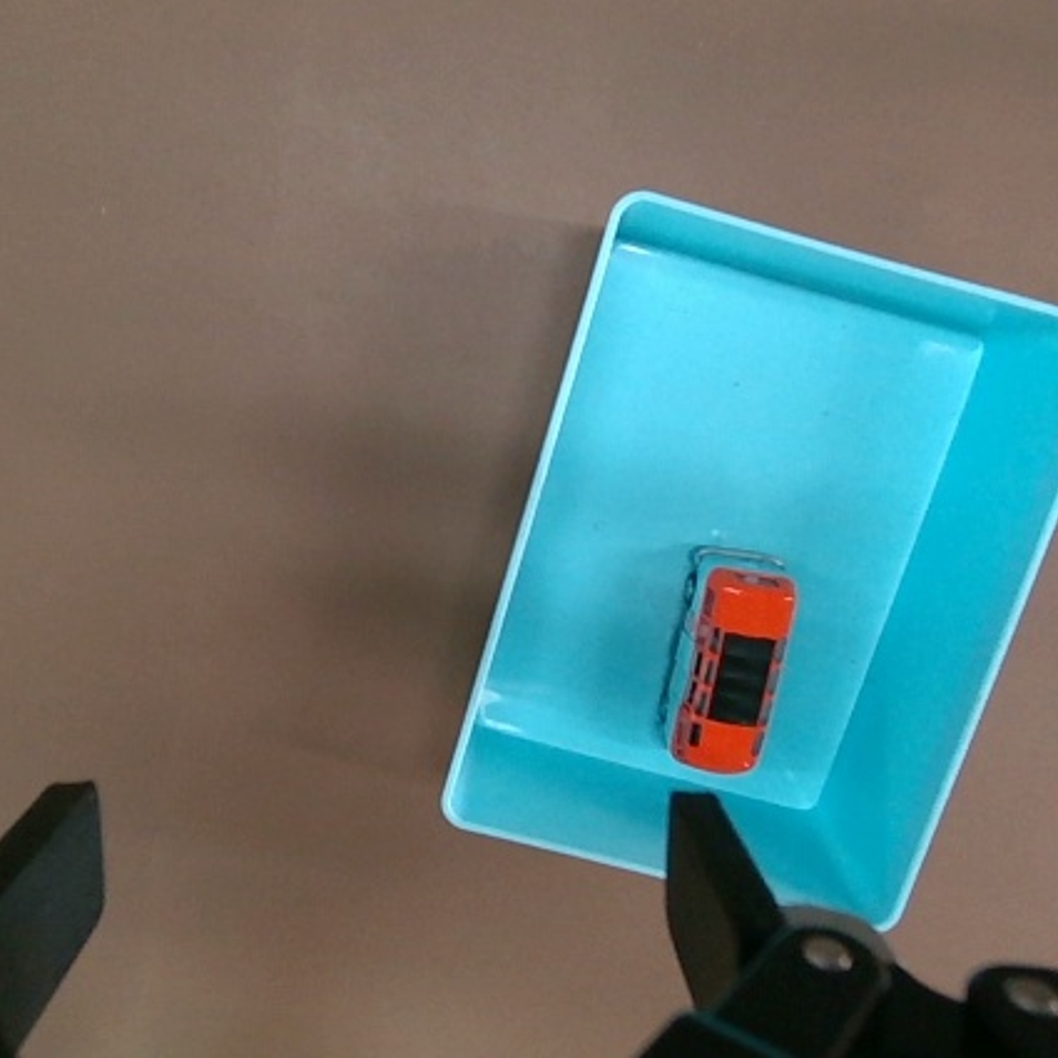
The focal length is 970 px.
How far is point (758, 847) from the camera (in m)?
0.532
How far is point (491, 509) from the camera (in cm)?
55.7
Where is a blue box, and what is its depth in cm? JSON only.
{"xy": [857, 416], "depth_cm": 53.7}
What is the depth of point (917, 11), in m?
0.508
